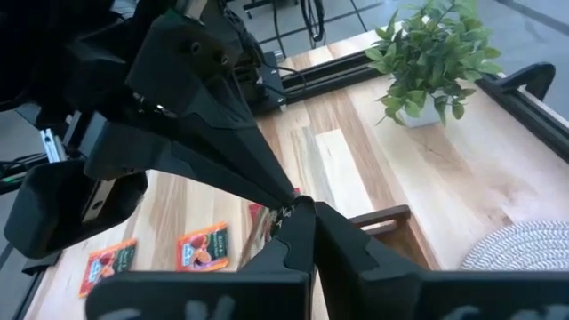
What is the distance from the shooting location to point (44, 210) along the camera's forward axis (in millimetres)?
124

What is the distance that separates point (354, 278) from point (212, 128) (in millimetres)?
79

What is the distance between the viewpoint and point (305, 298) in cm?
3.7

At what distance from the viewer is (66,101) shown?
0.375 feet

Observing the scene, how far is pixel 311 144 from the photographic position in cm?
46.8

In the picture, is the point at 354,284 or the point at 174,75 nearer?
the point at 354,284

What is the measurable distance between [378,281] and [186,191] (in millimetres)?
459

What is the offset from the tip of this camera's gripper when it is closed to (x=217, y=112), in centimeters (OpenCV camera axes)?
(-3.7, -3.8, 0.4)

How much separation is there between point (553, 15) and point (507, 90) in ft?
7.247

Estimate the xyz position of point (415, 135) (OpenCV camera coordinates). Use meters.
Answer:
(0.190, -0.039, 0.421)

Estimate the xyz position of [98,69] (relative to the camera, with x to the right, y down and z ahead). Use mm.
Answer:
(-70, -35, 107)

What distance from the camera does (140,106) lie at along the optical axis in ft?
0.399

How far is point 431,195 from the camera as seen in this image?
354mm

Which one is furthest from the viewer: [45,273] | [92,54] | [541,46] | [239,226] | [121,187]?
[541,46]

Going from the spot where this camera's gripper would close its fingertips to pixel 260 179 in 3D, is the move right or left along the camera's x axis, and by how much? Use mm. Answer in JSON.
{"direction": "left", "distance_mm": 21}

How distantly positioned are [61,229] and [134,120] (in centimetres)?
7.1

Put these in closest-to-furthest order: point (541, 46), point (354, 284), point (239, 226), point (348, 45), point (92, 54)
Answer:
1. point (354, 284)
2. point (92, 54)
3. point (239, 226)
4. point (348, 45)
5. point (541, 46)

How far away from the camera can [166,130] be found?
12.2 cm

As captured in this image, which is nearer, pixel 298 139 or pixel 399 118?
pixel 399 118

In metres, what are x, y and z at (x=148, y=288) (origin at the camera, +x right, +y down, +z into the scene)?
(-0.017, 0.016, 0.036)

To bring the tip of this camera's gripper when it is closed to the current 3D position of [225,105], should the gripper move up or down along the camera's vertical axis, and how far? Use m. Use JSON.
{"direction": "up", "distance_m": 0.043}

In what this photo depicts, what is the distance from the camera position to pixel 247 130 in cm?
12.3

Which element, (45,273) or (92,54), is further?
(45,273)

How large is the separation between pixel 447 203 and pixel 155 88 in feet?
1.129

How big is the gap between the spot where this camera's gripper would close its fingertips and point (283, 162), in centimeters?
34.9

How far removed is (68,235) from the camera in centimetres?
14.2

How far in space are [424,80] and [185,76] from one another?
331 millimetres
